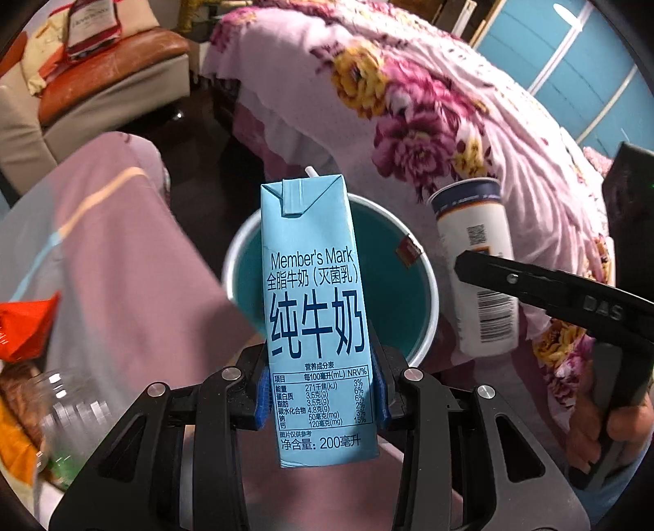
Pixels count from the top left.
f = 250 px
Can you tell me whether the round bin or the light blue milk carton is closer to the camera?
The light blue milk carton
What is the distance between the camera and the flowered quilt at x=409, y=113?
Approx. 26.8 cm
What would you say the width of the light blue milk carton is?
Approx. 3.6 cm
